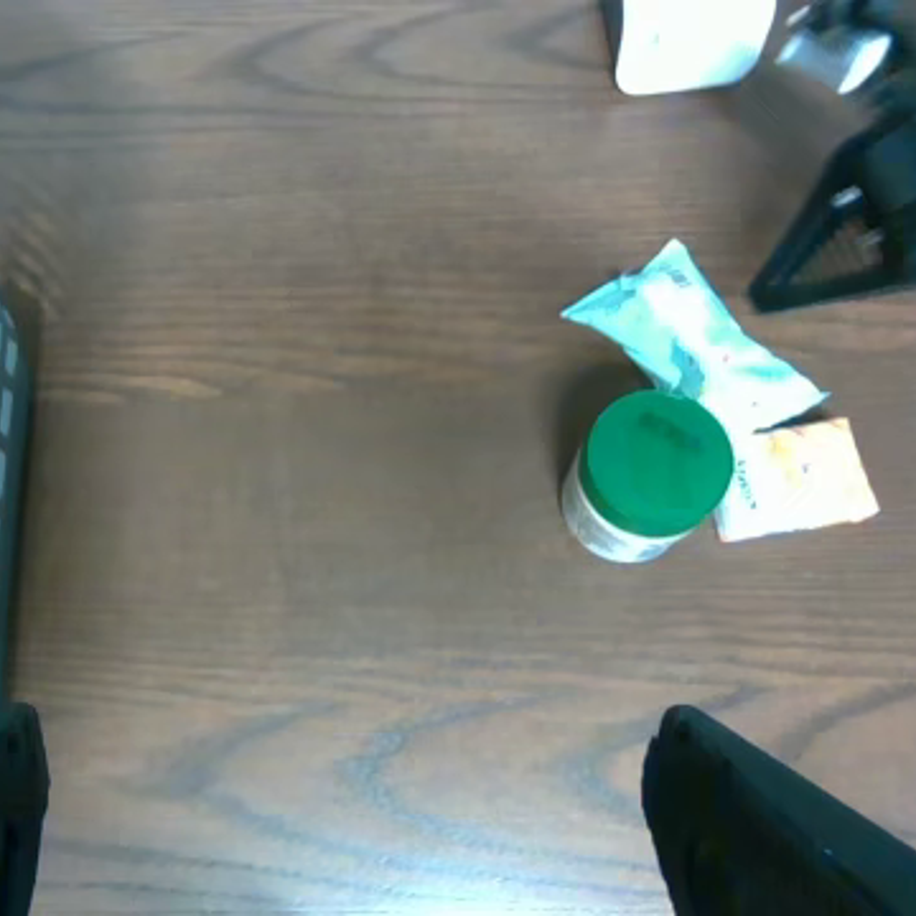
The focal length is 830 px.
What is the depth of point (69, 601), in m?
0.47
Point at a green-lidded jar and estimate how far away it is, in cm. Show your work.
Pixel: (652, 471)
Endpoints: (592, 424), (695, 527)
Apparent span = sqrt((695 - 592)^2 + (527 - 424)^2) = 146 px
Actual span: about 6.3 cm
Depth = focal length * actual span / apparent span = 830 * 6.3 / 146 = 35.8 cm
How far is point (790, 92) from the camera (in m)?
0.52
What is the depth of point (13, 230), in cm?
54.7
